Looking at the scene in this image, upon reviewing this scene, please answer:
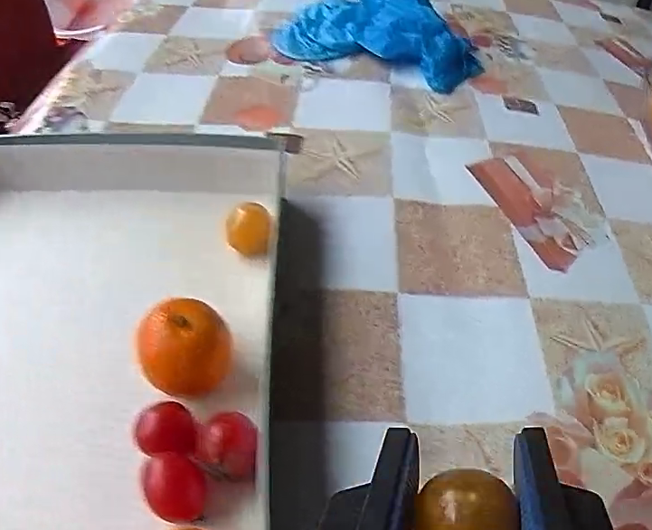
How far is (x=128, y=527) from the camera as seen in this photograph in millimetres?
173

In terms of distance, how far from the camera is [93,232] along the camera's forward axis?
0.271 metres

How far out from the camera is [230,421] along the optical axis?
184 millimetres

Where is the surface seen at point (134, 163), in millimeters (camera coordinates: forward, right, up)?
(283, -104, 54)

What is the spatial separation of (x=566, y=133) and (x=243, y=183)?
22.5cm

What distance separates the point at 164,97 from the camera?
369 mm

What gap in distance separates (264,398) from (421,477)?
0.067 m

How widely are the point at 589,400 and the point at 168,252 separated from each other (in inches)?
8.05

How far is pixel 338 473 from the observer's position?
19.4 centimetres

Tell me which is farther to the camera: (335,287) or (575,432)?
(335,287)

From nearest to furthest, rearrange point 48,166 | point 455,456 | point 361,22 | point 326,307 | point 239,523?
point 239,523, point 455,456, point 326,307, point 48,166, point 361,22

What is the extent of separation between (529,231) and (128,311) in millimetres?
206

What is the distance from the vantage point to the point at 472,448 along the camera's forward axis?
0.657 feet

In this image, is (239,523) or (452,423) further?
(452,423)

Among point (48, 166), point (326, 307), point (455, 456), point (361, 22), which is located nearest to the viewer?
point (455, 456)

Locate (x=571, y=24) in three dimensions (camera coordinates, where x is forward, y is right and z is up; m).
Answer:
(0.516, 0.246, 0.263)

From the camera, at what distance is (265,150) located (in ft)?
0.905

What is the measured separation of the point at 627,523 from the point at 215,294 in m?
0.198

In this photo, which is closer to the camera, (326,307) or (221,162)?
(326,307)

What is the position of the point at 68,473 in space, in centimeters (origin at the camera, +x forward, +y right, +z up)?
(18.4, -10.1, -7.4)

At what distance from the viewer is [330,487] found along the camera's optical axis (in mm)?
191

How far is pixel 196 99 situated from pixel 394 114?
136mm

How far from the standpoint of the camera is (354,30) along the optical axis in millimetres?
413
